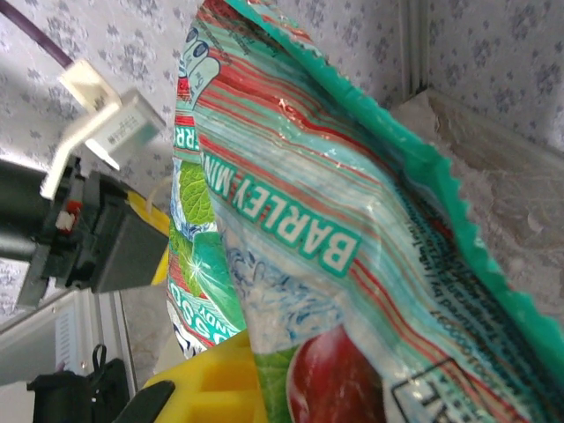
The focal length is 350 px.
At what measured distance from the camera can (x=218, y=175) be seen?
0.248 ft

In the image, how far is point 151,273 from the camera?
23.2cm

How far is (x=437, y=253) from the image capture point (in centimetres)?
6.2

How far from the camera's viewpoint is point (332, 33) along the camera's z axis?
0.59 meters

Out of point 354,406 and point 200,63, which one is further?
point 200,63

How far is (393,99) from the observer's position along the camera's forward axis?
29.69 inches

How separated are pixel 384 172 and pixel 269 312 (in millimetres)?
35

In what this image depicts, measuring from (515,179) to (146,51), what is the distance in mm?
575

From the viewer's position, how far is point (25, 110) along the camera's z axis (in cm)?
46.2

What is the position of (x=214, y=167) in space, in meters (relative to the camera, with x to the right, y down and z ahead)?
(-0.015, -0.010, 0.077)

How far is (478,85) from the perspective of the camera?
0.60 m

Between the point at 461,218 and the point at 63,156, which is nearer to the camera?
the point at 461,218

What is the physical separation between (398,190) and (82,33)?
1.699 feet

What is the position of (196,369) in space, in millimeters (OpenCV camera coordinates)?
(-17, 31, 68)

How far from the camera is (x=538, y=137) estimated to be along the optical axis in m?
0.55

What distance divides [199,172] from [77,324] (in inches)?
25.91

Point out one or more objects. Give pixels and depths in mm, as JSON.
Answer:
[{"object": "glossy foil", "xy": [335, 203], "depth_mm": 64}]

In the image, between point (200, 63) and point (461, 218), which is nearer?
point (461, 218)
